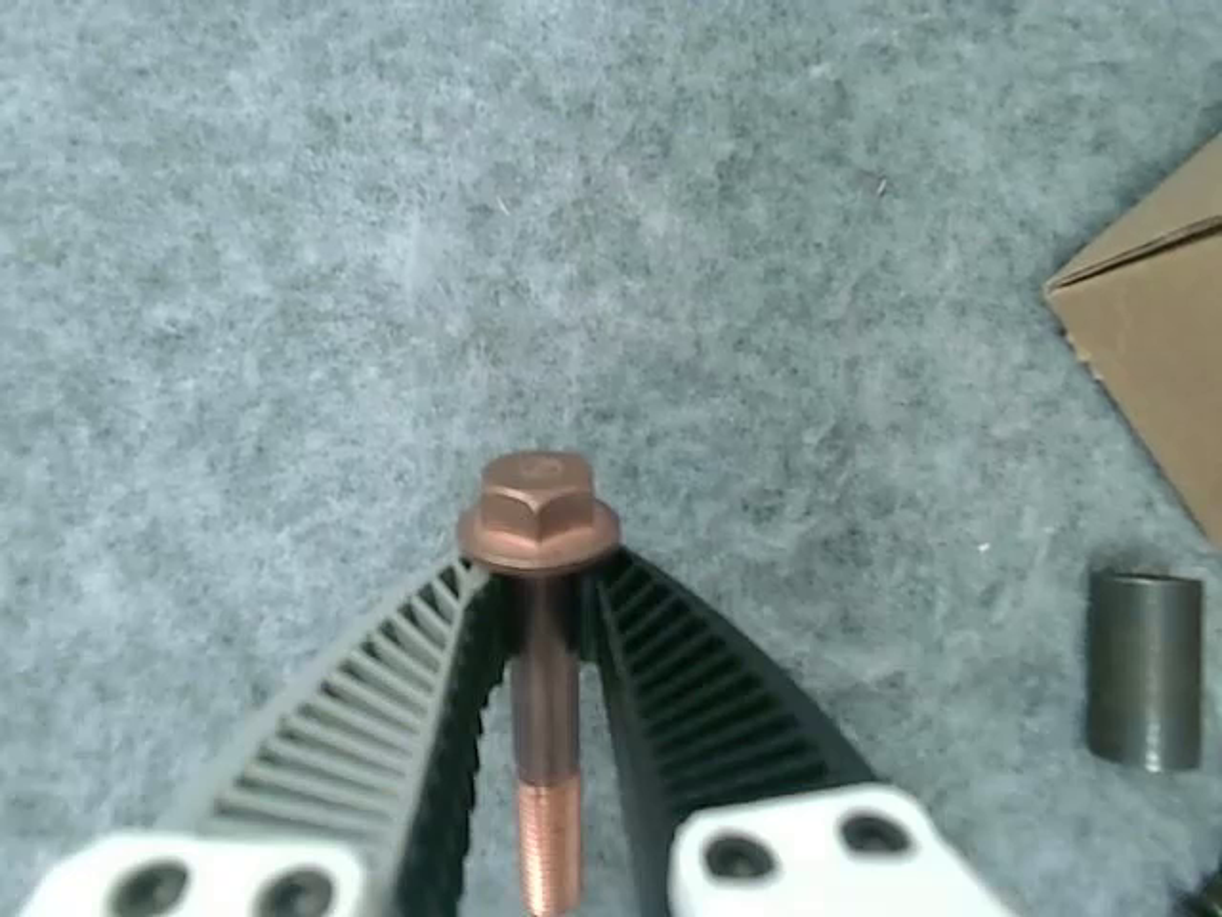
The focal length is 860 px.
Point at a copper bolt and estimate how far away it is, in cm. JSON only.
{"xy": [545, 633], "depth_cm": 11.8}
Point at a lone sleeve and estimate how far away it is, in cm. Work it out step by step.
Position in the image: (1146, 669)
Edges: (1142, 768), (1145, 572)
Apparent size = √((1145 − 1142)² + (768 − 572)²) = 196 px
True size ≈ 3.5 cm
Distance = focal length × true size ÷ apparent size = 860 × 3.5 ÷ 196 = 15.4 cm
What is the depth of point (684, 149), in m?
0.17
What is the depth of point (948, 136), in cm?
18.0
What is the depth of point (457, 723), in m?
0.10
